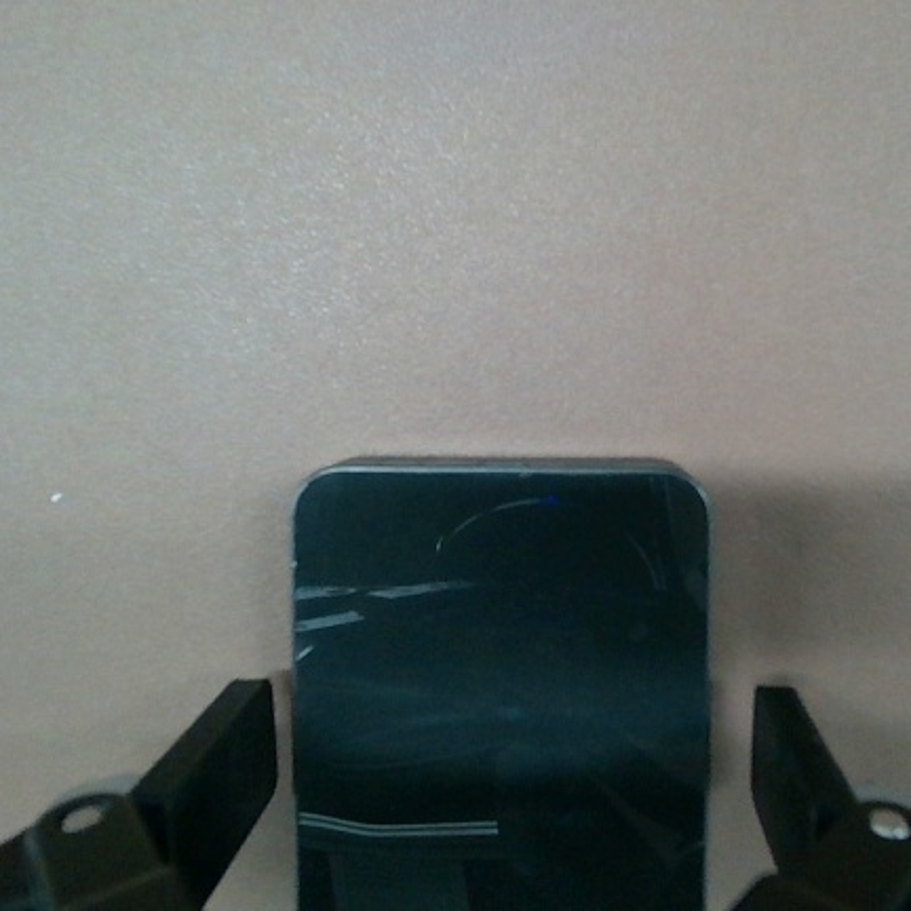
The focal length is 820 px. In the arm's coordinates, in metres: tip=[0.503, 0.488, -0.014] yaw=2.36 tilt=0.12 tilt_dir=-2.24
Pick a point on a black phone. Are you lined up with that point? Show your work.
Black phone: pixel (502, 682)
Where the gripper would land: (520, 705)
Offset right in the image ≈ -0.001 m
Offset up in the image ≈ 0.012 m
Image right, in the arm's axes = (cos(yaw), sin(yaw)) = (cos(2.36), sin(2.36)) = (-0.710, 0.704)
Image up, in the arm's axes = (-sin(yaw), cos(yaw)) = (-0.704, -0.710)
Move = offset right × image right + offset up × image up = -0.001 × (-0.710, 0.704) + 0.012 × (-0.704, -0.710) = (-0.008, -0.009) m
Target = tip + move = (0.503, 0.488) + (-0.008, -0.009) = (0.495, 0.479) m
Length of the move = √((-0.008)² + (-0.009)²) = 0.012 m
Lined up (within 0.02 m)? 0.012 < 0.02, so yes
